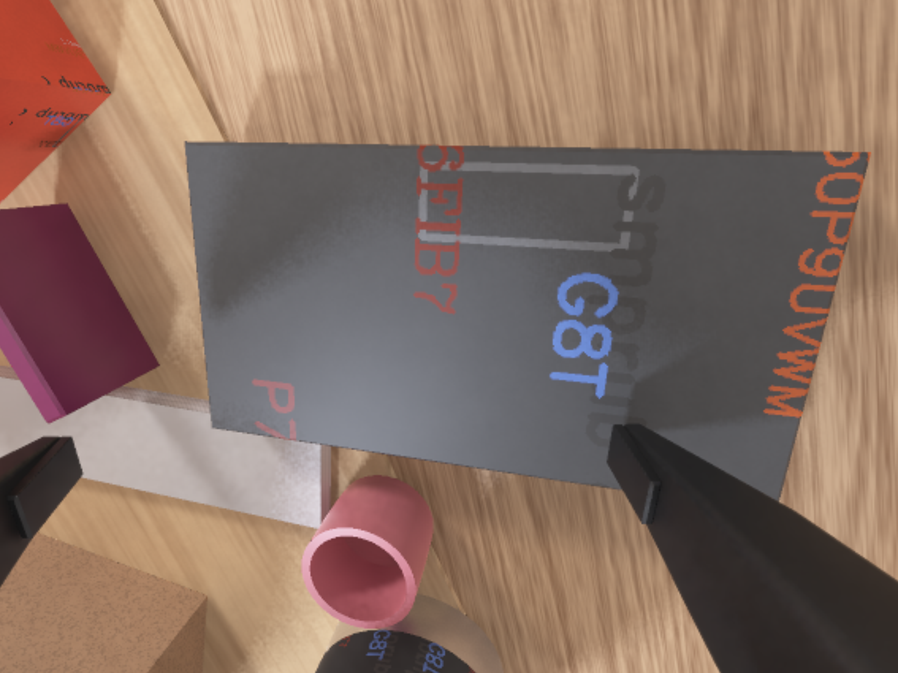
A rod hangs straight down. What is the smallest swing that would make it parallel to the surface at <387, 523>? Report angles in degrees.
0
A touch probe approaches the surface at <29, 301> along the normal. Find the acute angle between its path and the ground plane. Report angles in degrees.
0
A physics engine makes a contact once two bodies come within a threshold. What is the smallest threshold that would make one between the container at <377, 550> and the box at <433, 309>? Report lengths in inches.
0.8
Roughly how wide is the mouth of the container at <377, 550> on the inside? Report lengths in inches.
1.0
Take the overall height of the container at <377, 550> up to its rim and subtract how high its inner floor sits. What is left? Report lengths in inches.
0.8
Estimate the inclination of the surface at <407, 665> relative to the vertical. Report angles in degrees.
0
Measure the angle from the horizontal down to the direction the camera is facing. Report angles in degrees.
70
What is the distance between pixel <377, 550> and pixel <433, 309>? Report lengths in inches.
3.3
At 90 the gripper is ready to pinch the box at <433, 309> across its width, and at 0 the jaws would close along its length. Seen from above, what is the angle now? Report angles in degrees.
2
